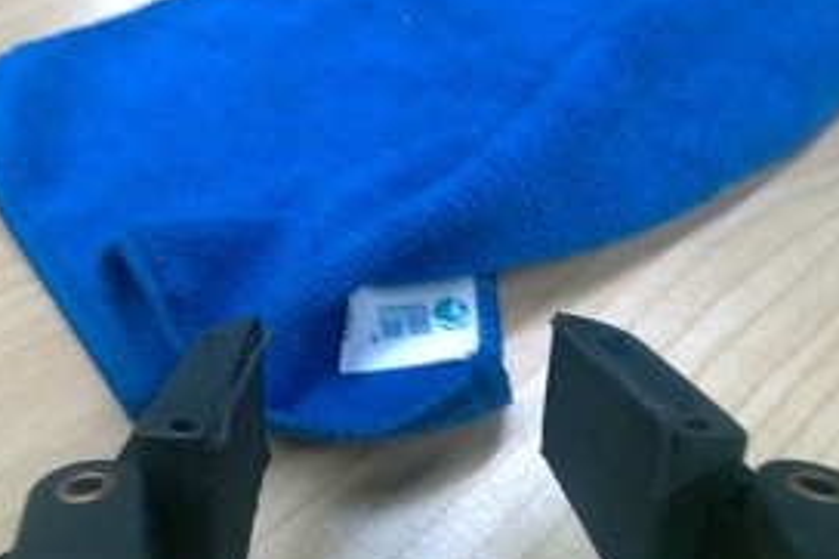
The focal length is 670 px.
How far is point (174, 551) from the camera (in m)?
0.07
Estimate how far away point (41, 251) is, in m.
0.17
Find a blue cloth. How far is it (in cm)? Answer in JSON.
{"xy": [337, 125], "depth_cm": 19.6}
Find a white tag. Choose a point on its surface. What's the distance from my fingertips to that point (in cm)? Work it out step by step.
Where the fingertips would meet: at (394, 375), depth ≈ 11.4 cm
White tag: at (411, 322), depth ≈ 15.1 cm
Ahead = object depth - fingertip depth = 15.1 - 11.4 = 3.7 cm
Right of the fingertips ≈ 0.7 cm
Down from the fingertips ≈ -0.9 cm
Total distance = sqrt(ahead^2 + right^2 + down^2) = sqrt(3.7^2 + 0.7^2 + (-0.9)^2) = 3.9 cm
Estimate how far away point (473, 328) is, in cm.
15.0
